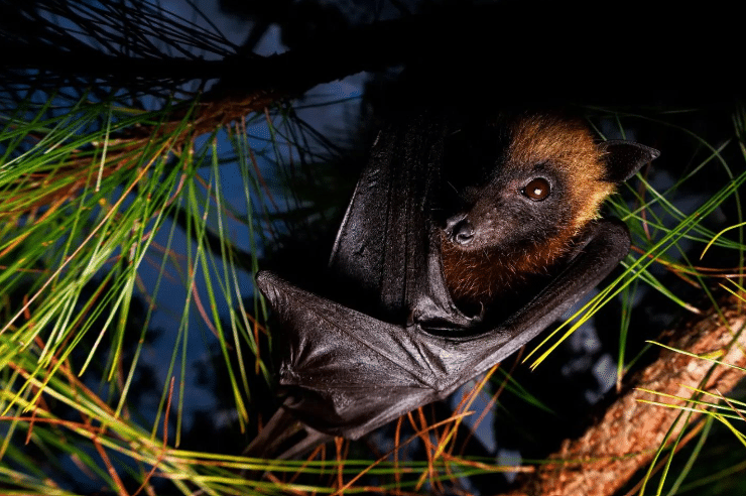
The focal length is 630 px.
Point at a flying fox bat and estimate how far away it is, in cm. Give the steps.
Pixel: (447, 265)
Endpoints: (250, 450), (625, 141)
Apparent size = sqrt((625 - 250)**2 + (450 - 141)**2) = 486 px
Actual size ~ 21.0 cm
Depth = focal length * actual size / apparent size = 630 * 21.0 / 486 = 27.2 cm
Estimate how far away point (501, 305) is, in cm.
28.3
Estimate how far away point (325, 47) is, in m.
0.24
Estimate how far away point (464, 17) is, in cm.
22.4
